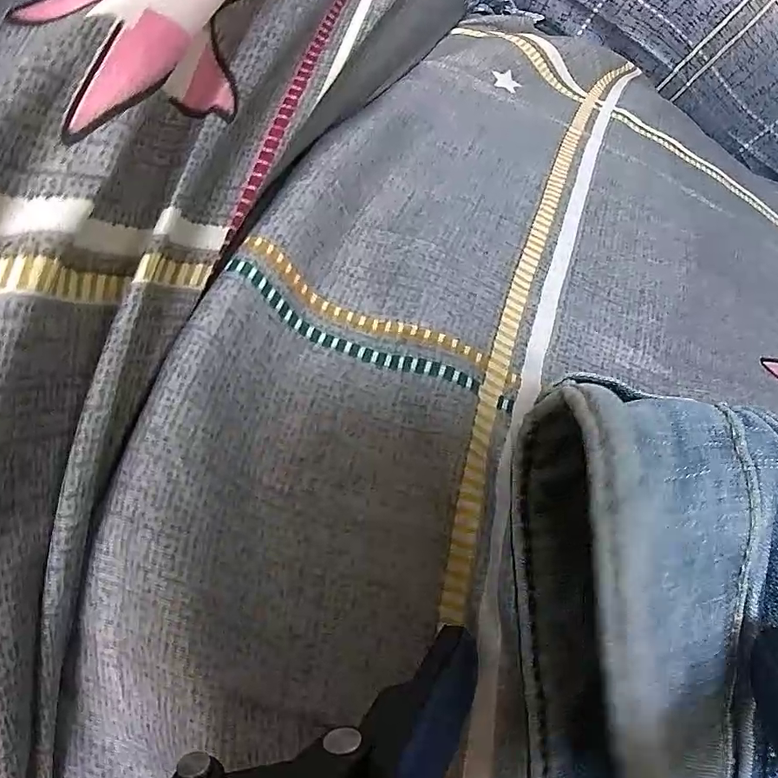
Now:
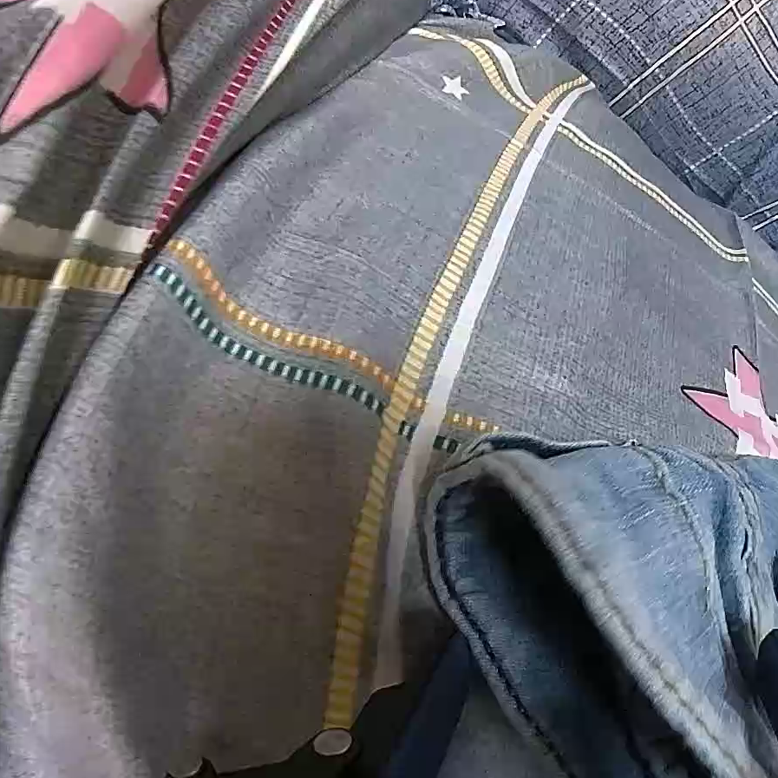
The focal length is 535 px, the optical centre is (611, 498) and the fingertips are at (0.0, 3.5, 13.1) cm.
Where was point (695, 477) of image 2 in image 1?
[769, 446]
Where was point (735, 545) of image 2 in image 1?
out of view
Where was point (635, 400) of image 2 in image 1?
[719, 372]
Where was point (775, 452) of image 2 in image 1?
out of view
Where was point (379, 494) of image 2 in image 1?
[479, 469]
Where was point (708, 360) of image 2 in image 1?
out of view
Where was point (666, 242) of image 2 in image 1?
[732, 219]
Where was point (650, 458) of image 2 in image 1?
[728, 417]
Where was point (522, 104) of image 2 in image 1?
[574, 93]
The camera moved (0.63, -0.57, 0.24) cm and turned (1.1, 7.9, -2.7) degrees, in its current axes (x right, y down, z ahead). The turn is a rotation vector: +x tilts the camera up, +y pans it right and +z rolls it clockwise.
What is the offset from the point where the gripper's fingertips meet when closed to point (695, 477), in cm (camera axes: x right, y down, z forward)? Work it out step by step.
Same point in image 1: (769, 446)
Lens distortion: too large to triangulate
Depth ~ 13.1 cm
Right of the camera = (x - centre x) * depth / focal length = (695 - 611) * 13.1 / 535 = 2.1 cm
Down from the camera = (y - centre y) * depth / focal length = (477 - 498) * 13.1 / 535 = -0.5 cm
Offset = (right, down, depth) - fingertips = (2.1, -0.5, 13.1) - (0.0, 3.5, 13.1) = (2.1, -4.0, 0.0) cm
Would closing now pinch that exact spot? no
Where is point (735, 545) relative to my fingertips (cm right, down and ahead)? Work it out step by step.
Same point in image 1: out of view, so can't triangulate
Depth ~ 12.8 cm
Right of the camera = (x - centre x) * depth / focal length = (735 - 611) * 12.8 / 535 = 3.0 cm
Down from the camera = (y - centre y) * depth / focal length = (545 - 498) * 12.8 / 535 = 1.1 cm
Offset = (right, down, depth) - fingertips = (3.0, 1.1, 12.8) - (0.0, 3.5, 13.1) = (3.0, -2.4, -0.3) cm
Would closing now pinch that exact spot? no
